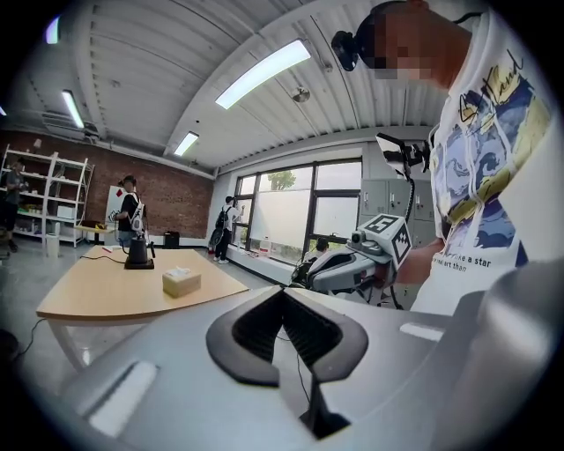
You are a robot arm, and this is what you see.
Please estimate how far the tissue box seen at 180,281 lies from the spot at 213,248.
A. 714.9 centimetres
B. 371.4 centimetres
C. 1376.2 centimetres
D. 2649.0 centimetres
B
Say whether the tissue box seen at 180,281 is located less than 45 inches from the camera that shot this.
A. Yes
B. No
A
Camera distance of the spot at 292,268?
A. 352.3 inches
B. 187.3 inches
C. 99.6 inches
C
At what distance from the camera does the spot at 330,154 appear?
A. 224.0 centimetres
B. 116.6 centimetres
A
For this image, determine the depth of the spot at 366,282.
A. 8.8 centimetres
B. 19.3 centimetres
B
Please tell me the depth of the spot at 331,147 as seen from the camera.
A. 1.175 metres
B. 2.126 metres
B
